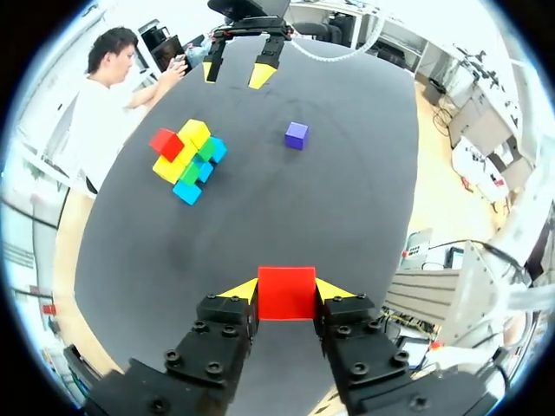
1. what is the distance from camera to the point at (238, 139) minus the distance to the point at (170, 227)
~42 millimetres.
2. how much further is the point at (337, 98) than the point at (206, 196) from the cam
~54 millimetres.
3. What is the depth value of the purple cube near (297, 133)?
~265 millimetres.
